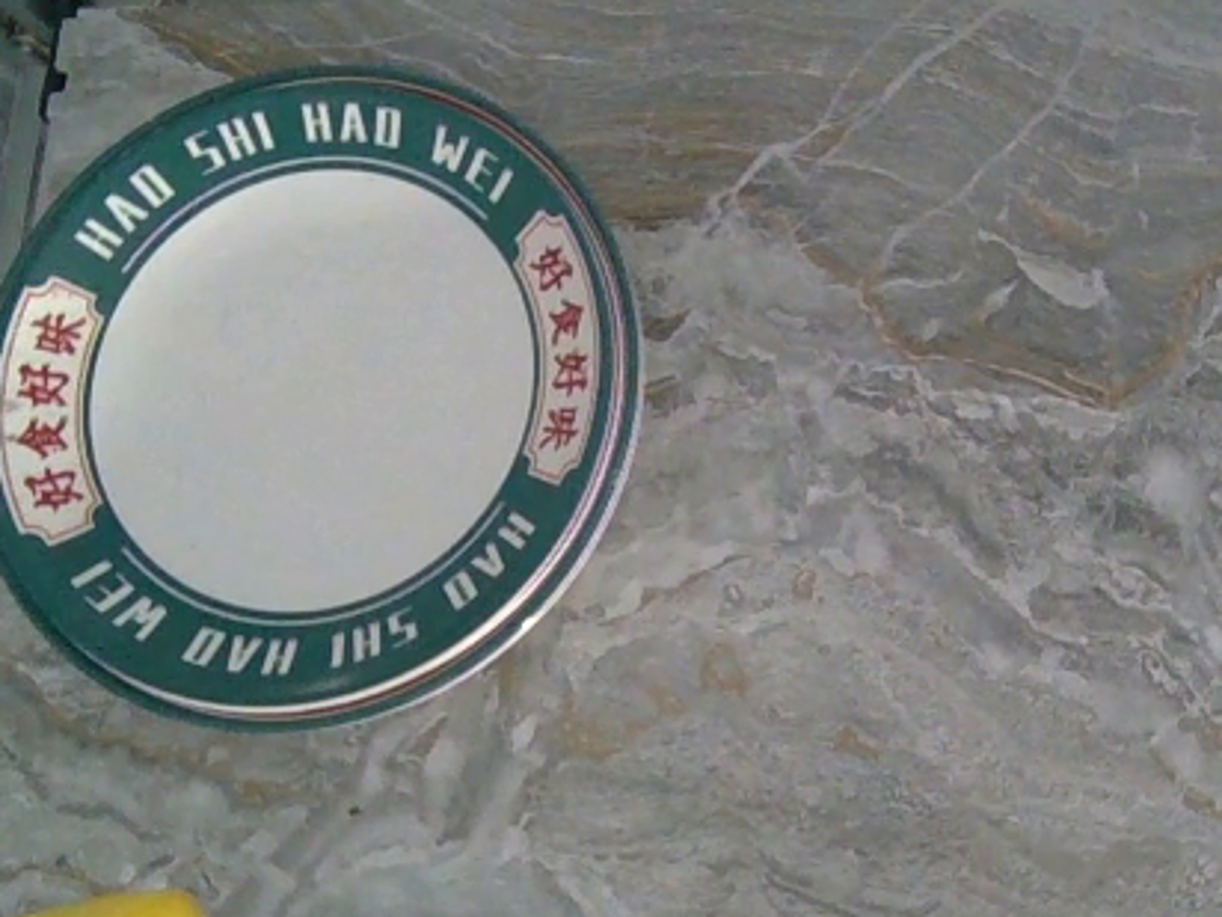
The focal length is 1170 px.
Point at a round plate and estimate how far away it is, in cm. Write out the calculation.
Pixel: (306, 366)
Edges: (306, 72), (306, 722)
Size in the image = 722 − 72 = 650 px
Real size ≈ 18.9 cm
Distance from the camera = focal length × real size ÷ size in the image = 1170 × 18.9 ÷ 650 = 34.0 cm
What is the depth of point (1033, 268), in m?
0.36
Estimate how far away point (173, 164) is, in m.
0.34
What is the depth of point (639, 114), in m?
0.38
